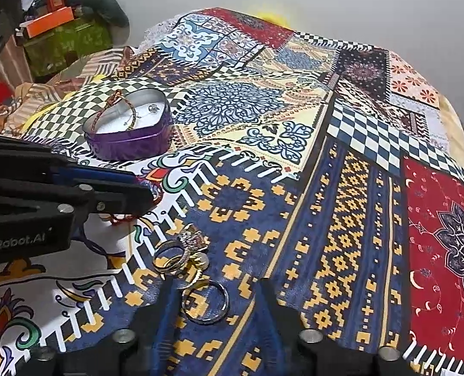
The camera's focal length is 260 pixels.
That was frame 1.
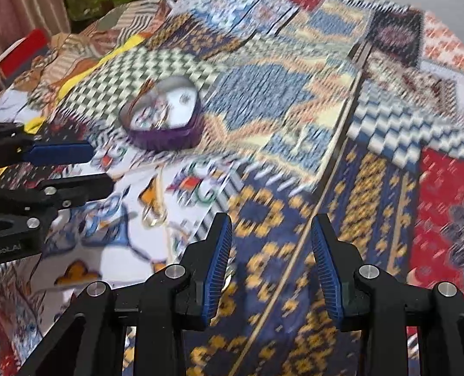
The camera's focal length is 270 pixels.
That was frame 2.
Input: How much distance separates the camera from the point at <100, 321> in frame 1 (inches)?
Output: approx. 3.8in
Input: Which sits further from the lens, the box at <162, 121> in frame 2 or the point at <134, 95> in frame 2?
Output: the point at <134, 95> in frame 2
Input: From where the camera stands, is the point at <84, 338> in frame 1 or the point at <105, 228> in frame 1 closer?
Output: the point at <84, 338> in frame 1
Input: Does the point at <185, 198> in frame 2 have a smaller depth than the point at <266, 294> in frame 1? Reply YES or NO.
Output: NO
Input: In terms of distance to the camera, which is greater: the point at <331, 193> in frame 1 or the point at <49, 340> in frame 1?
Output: the point at <331, 193> in frame 1
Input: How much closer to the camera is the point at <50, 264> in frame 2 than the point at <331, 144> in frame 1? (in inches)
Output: 2.0in
